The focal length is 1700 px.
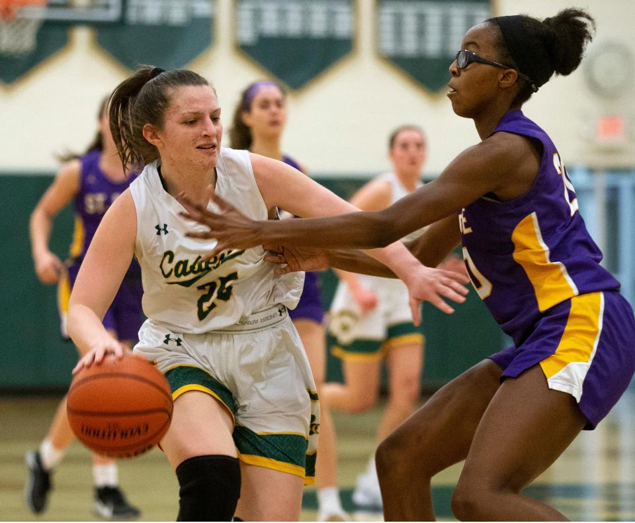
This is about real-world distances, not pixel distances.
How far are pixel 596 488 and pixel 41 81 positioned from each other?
10.3 m

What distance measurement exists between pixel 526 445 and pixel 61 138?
1465cm

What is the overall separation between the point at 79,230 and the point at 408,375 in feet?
7.04

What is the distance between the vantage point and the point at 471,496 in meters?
4.62

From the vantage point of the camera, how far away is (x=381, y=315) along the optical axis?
10.1m

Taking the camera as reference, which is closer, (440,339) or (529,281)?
(529,281)

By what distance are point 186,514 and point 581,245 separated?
4.56 ft

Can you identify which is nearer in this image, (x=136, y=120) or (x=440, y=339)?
(x=136, y=120)

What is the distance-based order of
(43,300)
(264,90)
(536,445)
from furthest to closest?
(43,300) → (264,90) → (536,445)

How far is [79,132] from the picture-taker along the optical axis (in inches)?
742

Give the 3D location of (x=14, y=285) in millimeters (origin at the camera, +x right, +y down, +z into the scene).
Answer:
(-3079, 246, 17254)

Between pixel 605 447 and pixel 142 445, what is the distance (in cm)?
883

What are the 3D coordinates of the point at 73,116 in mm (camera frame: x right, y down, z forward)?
(-2708, -1606, 18838)

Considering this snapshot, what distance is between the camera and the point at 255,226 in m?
4.70

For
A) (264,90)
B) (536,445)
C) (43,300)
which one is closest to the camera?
(536,445)

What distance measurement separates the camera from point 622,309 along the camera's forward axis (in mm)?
4978

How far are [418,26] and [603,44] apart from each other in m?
2.24

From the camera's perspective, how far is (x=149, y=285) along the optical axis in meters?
5.33

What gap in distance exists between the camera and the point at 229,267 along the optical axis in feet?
17.2

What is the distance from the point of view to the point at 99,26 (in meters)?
17.1

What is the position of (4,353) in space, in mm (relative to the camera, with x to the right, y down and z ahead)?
(-3172, 928, 17173)

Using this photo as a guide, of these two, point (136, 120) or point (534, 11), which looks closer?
point (136, 120)

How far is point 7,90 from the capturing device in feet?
61.0
